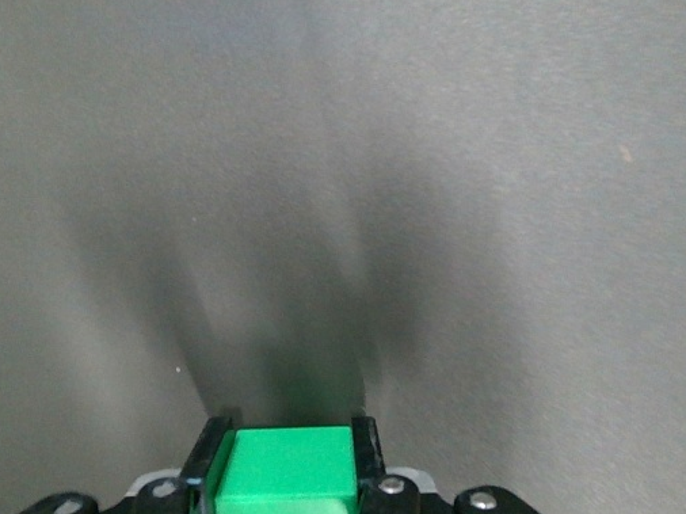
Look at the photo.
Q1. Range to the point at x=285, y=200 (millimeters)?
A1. That's 153 mm.

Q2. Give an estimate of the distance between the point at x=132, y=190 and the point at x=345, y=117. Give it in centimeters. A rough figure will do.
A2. Close to 7 cm.

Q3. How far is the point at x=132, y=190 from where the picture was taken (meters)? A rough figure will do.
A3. Roughly 0.16 m.

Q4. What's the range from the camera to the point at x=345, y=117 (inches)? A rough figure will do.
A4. Somewhere near 6 in.

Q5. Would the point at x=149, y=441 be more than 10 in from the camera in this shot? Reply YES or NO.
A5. NO

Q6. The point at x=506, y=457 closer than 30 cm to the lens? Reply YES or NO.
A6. YES

